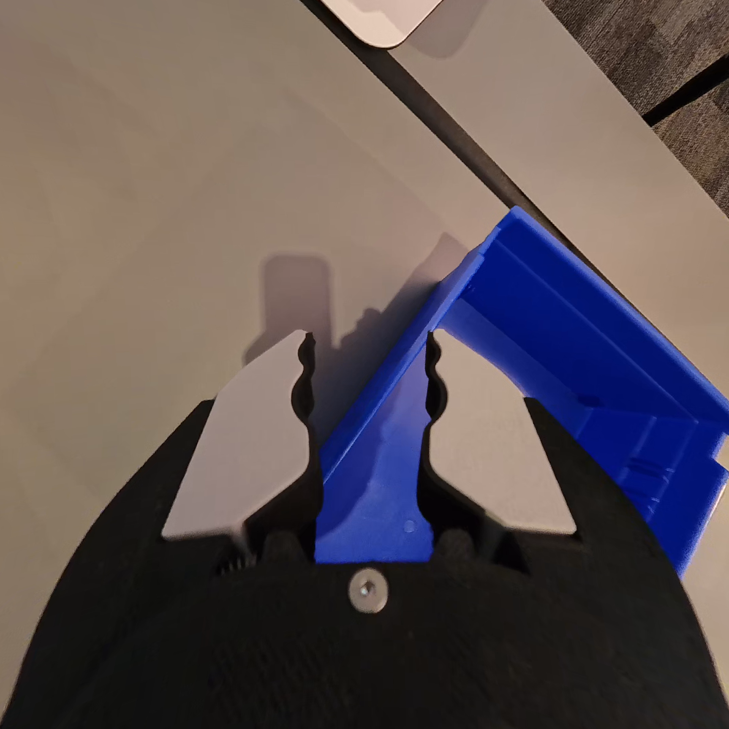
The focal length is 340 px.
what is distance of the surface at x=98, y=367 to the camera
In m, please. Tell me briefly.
Roughly 0.231 m.
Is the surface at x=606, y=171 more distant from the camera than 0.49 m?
no
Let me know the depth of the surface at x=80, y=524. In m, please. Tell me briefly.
Somewhere near 0.230 m.
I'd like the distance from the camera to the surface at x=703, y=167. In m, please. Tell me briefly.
Roughly 1.258 m.
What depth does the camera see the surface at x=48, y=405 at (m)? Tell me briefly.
About 0.226 m from the camera.
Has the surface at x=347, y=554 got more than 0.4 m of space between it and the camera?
no
